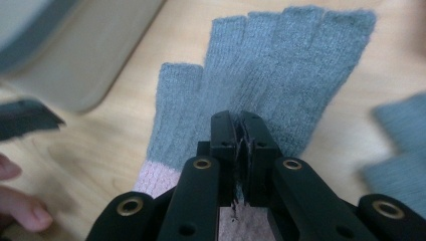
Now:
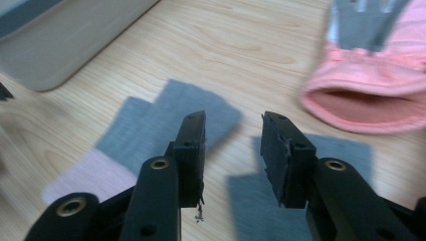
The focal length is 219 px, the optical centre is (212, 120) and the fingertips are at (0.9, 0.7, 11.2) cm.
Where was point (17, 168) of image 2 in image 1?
[86, 205]
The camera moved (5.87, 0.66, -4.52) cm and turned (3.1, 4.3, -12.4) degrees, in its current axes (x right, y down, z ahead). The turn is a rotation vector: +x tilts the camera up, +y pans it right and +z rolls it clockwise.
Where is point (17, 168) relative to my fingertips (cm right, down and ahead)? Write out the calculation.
Same point in image 1: (86, 205)
Lens distortion: small
Corrected for the turn = (86, 205) rotated by (-3.1, -4.3, 12.4) degrees = (42, 190)
Shift in x = 42 - 17 = 25 px
Pixels from centre = 42 - 212 = -170 px
Depth = (focal length * move right - pixels from centre * move ahead) / shift = (219 * 5.87 - (-170) * (-4.52)) / 25 = (1285.53 - 768.4) / 25 = 517.13 / 25 = 20.7 cm
Right of the camera: about -18.6 cm
Down from the camera: about 4.6 cm
Offset = (right, down, depth) - fingertips = (-18.6, 4.6, 20.7) - (0.9, 0.7, 11.2) = (-19.5, 3.9, 9.5) cm
Would closing now pinch that exact spot? no
